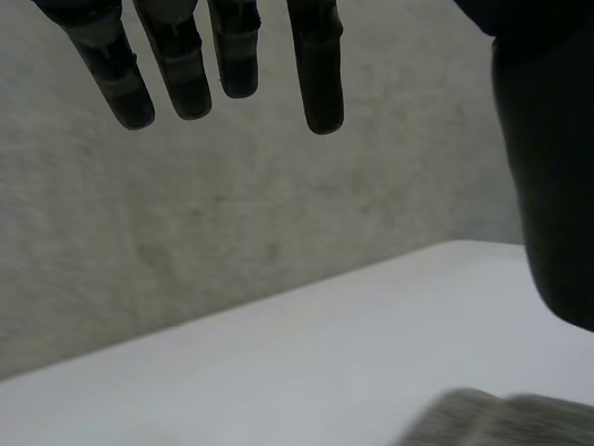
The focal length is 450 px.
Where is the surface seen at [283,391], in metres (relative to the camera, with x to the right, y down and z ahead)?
(-0.013, 0.163, 0.424)

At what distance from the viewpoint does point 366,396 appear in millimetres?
395

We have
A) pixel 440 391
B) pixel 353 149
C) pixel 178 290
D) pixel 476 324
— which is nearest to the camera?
pixel 440 391

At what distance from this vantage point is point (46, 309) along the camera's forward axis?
21.64 inches

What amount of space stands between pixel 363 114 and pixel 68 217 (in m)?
0.50

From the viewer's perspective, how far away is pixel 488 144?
1.01m

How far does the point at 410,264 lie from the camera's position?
79.4cm

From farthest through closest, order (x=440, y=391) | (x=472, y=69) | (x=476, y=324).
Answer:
(x=472, y=69), (x=476, y=324), (x=440, y=391)

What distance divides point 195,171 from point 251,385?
323 millimetres

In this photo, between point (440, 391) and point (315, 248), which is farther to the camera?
point (315, 248)

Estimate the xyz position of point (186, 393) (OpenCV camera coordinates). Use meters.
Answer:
(-0.111, 0.171, 0.445)

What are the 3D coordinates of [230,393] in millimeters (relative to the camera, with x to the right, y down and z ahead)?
(-65, 167, 433)

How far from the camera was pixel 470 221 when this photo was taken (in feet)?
3.23

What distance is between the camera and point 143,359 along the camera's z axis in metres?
0.54

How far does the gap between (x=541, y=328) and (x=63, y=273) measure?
22.28 inches

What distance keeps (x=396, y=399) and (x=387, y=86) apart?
61.1cm

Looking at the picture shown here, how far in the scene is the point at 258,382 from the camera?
0.45m

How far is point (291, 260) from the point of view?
0.73m

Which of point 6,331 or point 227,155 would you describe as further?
point 227,155

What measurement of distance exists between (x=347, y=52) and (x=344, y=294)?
41.8 centimetres

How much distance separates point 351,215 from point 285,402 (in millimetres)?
445

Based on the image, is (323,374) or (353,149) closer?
(323,374)

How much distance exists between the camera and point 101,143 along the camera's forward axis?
1.884 feet
